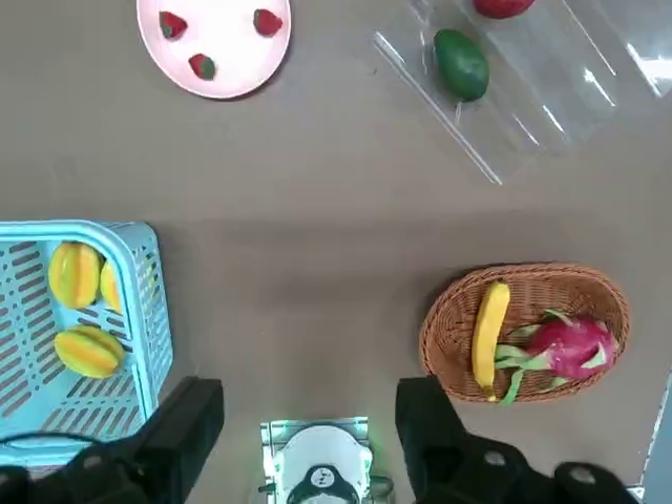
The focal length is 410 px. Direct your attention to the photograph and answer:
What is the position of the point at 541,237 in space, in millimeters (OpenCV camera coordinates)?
(333, -31, 666)

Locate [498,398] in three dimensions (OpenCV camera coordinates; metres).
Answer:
(0.264, 0.236, 0.671)

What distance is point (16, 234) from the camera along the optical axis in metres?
0.439

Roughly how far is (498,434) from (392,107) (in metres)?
0.636

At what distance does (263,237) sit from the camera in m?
0.639

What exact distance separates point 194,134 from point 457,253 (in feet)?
1.460

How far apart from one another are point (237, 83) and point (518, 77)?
15.91 inches

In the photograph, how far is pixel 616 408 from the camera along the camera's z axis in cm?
77.9

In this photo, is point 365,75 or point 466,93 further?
point 365,75

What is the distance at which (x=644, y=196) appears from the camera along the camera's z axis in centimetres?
65.6

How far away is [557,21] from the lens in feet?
1.878

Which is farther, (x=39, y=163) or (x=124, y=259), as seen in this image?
(x=39, y=163)

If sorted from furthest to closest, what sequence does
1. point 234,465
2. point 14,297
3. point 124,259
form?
point 234,465 → point 14,297 → point 124,259

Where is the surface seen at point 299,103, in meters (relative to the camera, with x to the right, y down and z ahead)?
(-0.057, -0.221, 0.584)

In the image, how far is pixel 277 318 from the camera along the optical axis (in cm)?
68.2

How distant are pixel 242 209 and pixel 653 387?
2.720 ft

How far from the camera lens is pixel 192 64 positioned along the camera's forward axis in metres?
0.548

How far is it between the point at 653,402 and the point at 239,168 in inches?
34.66

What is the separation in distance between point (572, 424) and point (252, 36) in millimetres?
883

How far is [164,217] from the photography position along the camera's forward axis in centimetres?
62.1

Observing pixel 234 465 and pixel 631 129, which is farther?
pixel 234 465

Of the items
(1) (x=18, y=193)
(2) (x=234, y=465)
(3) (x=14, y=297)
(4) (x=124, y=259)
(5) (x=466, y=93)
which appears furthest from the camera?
(2) (x=234, y=465)

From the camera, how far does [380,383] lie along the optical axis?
2.398ft
